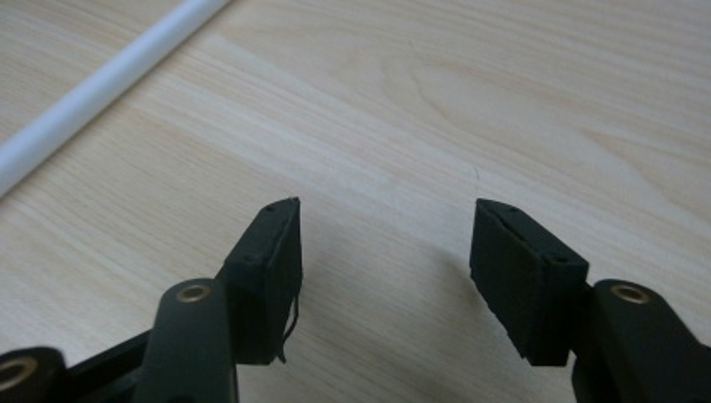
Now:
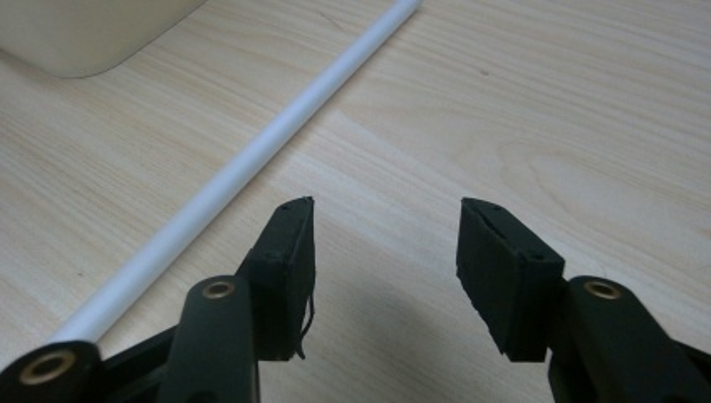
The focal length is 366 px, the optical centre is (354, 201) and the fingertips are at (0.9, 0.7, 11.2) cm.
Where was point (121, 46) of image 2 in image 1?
out of view
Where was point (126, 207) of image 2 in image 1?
out of view
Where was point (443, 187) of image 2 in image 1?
[319, 101]
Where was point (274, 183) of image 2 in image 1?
[139, 106]
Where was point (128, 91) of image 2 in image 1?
out of view
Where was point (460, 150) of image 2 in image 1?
[342, 65]
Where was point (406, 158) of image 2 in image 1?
[284, 76]
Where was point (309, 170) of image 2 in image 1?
[180, 92]
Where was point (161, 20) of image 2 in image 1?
out of view
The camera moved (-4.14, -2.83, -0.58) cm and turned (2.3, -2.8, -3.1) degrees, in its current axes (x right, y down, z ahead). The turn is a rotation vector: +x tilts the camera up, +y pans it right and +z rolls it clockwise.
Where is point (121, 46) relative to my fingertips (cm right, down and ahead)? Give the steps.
Same point in image 1: out of view, so can't triangulate
Depth by eye ≈ 18.5 cm
Right of the camera = (x - centre x) * depth / focal length = (121 - 354) * 18.5 / 366 = -11.8 cm
Down from the camera = (y - centre y) * depth / focal length = (46 - 201) * 18.5 / 366 = -7.8 cm
From the fingertips = (right, down, depth) - fingertips = (-11.8, -7.8, 18.5) - (0.9, 0.7, 11.2) = (-12.7, -8.5, 7.3) cm
Would the fingertips close on that exact spot? no
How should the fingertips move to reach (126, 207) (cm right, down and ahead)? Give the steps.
Same point in image 1: out of view, so can't triangulate
Depth by eye ≈ 14.8 cm
Right of the camera = (x - centre x) * depth / focal length = (126 - 354) * 14.8 / 366 = -9.2 cm
Down from the camera = (y - centre y) * depth / focal length = (207 - 201) * 14.8 / 366 = 0.2 cm
From the fingertips = (right, down, depth) - fingertips = (-9.2, 0.2, 14.8) - (0.9, 0.7, 11.2) = (-10.1, -0.5, 3.6) cm
Would the fingertips close on that exact spot? no
